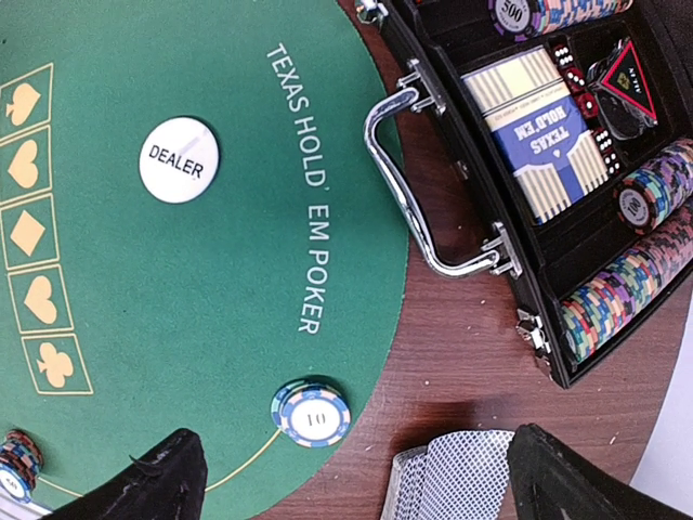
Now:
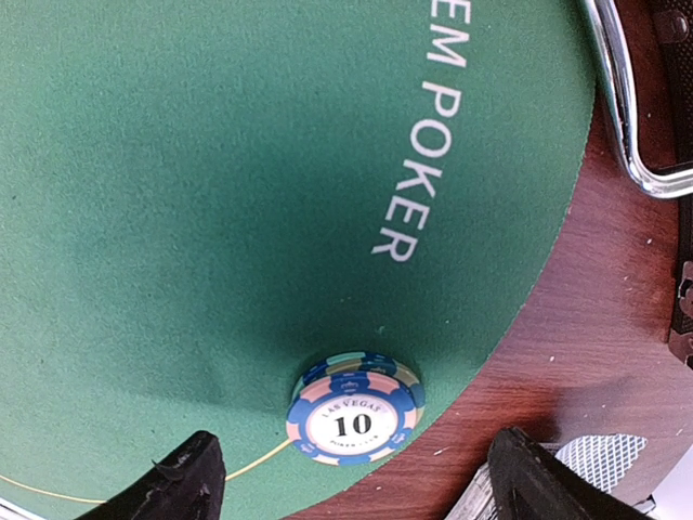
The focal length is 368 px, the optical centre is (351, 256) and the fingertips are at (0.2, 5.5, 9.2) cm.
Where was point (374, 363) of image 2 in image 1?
[315, 385]
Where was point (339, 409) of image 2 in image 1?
[307, 409]
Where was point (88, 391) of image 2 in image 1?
[160, 414]
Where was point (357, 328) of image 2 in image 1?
[298, 368]
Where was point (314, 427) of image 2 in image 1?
[295, 420]
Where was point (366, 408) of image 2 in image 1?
[322, 409]
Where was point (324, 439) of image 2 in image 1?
[301, 428]
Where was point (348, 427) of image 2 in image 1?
[313, 420]
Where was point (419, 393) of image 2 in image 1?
[347, 401]
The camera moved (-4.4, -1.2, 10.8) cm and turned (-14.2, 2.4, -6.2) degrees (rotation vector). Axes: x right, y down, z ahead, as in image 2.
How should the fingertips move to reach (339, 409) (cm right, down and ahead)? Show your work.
Same point in image 1: (307, 409)
Lens distortion: too large to triangulate
Estimated depth ≈ 9.9 cm
Right of the camera ≈ -0.3 cm
Down from the camera ≈ 4.4 cm
From the fingertips = (right, down, depth) - fingertips = (-0.3, 4.4, 9.9) - (0.2, 5.5, 9.2) = (-0.5, -1.1, 0.7) cm
Is that point where the fingertips would close? maybe
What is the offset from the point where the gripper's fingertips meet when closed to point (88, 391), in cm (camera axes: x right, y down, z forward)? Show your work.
Same point in image 1: (160, 414)
Lens distortion: large, but it has little effect on this depth
Corrected for the turn = (160, 414) rotated by (14.2, -2.4, 6.2) degrees = (143, 296)
Parallax in y = 296 - 391 = -95 px
Pixels from centre = 296 - 256 = 40 px
Depth = (focal length * move down - pixels from centre * move ahead) / parallax = (368 * (-1.2) - 40 * 10.8) / (-95) = (-441.6 - 432) / (-95) = -873.6 / (-95) = 9.2 cm
Right of the camera ≈ -8.5 cm
Down from the camera ≈ 4.3 cm
From the fingertips = (right, down, depth) - fingertips = (-8.5, 4.3, 9.2) - (0.2, 5.5, 9.2) = (-8.7, -1.2, 0.0) cm
Is that point where the fingertips would close? no
